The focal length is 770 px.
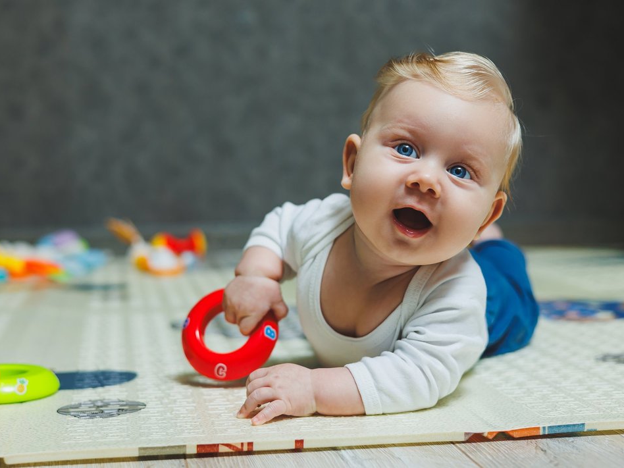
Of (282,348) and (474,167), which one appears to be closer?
(474,167)

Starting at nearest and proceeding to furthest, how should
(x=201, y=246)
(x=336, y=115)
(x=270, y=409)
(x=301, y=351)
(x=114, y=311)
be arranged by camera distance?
(x=270, y=409) < (x=301, y=351) < (x=114, y=311) < (x=201, y=246) < (x=336, y=115)

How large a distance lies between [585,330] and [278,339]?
445 millimetres

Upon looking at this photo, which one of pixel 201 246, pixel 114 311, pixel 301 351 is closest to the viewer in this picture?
pixel 301 351

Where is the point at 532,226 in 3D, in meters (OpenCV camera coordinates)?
(0.68, -0.02, 2.38)

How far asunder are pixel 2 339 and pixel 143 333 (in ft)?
0.63

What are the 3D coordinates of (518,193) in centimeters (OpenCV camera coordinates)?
(65, -13, 244)

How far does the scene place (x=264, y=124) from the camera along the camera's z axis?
2.25 metres

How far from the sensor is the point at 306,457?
0.64 m

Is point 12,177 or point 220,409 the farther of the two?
point 12,177

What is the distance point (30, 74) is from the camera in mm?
2119

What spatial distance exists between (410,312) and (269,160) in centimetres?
151

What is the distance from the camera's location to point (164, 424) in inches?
27.1

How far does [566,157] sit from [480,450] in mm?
1952

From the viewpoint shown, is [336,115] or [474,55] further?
[336,115]

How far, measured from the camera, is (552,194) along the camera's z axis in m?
2.46

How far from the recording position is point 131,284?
5.18 feet

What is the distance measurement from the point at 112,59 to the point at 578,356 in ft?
5.34

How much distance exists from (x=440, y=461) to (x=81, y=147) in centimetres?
176

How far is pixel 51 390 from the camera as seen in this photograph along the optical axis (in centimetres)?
78

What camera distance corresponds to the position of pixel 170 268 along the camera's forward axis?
1.71 metres

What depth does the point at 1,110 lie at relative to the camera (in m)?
2.12

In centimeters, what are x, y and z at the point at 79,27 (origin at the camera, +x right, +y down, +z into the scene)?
(-65, -58, 213)
